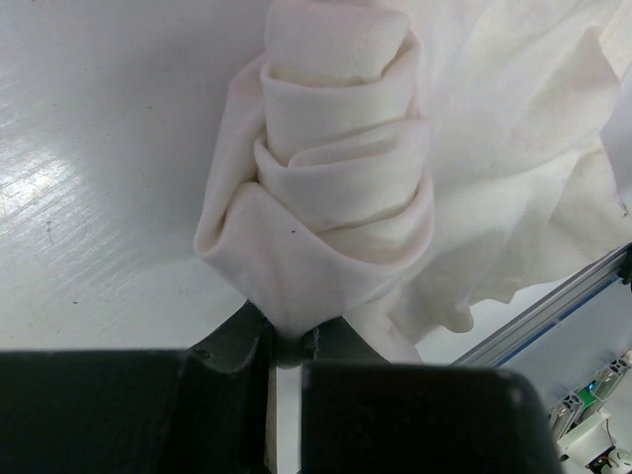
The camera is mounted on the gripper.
[INFO] gripper lateral delta to the fabric at (371, 101) (mm): right by 21
